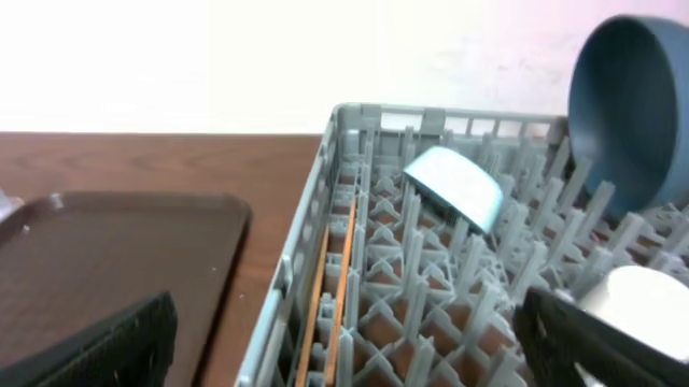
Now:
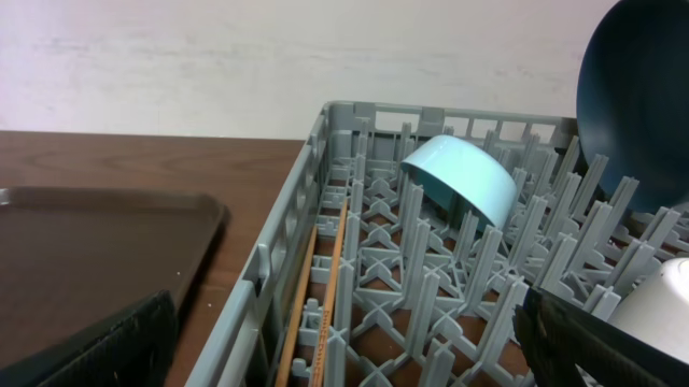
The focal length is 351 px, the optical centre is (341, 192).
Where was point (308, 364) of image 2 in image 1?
[324, 347]
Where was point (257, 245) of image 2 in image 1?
[282, 258]
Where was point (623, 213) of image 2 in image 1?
[602, 212]
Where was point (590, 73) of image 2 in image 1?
[580, 81]
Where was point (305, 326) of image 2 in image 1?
[321, 315]
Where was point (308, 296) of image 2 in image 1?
[323, 288]
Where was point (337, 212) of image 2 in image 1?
[347, 210]
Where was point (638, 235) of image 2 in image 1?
[618, 229]
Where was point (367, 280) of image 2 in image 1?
[373, 274]
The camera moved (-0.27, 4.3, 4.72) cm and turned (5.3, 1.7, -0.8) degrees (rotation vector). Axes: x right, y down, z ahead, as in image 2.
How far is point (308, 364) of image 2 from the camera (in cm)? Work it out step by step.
Match in image 1: (324, 347)
Lens distortion: small
With the camera's turn undone = (324, 347) rotated by (-5.3, -1.7, 0.8) degrees = (310, 388)
Shift in y = 388 - 364 = 24 px
Pixels from centre = 388 - 192 = 196 px
Depth = (focal length × move down - pixels from centre × move ahead) / shift = (351 × 4.3 - 196 × 4.72) / 24 = (1509.3 - 925.12) / 24 = 584.18 / 24 = 24.3 cm
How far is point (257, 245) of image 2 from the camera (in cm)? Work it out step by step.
Match in image 1: (282, 258)
Lens distortion: small
With the camera's turn undone = (282, 258) rotated by (-5.3, -1.7, 0.8) degrees = (269, 292)
Shift in y = 292 - 245 = 47 px
Pixels from centre = 292 - 192 = 100 px
Depth = (focal length × move down - pixels from centre × move ahead) / shift = (351 × 4.3 - 100 × 4.72) / 47 = (1509.3 - 472) / 47 = 1037.3 / 47 = 22.1 cm
